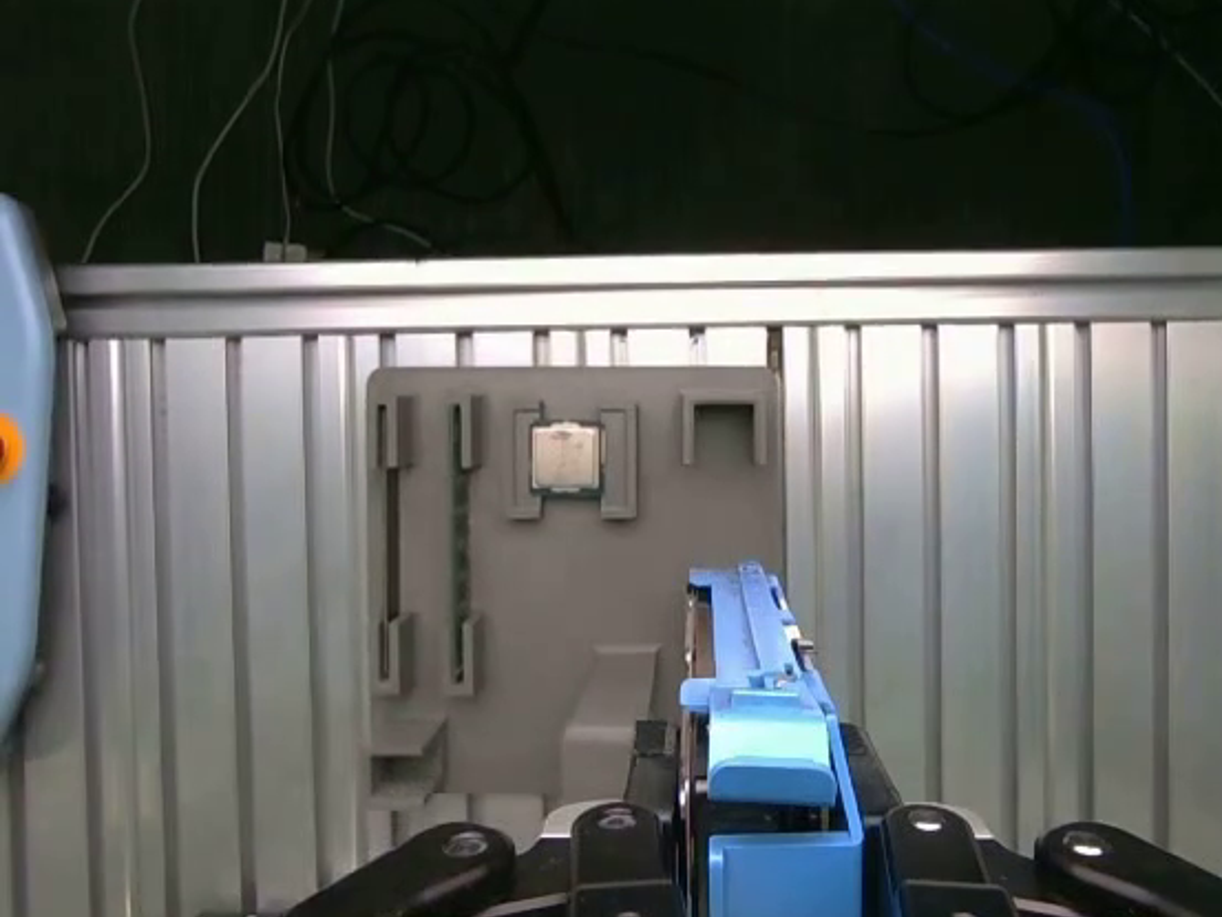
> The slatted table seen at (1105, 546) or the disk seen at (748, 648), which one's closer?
The disk, by the look of it.
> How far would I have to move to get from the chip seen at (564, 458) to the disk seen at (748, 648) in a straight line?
I'd say 26.4 cm.
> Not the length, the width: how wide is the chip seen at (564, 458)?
3.4 cm or so.
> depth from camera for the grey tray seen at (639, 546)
Close to 44.1 cm.
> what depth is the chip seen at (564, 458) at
It's about 42.9 cm away.
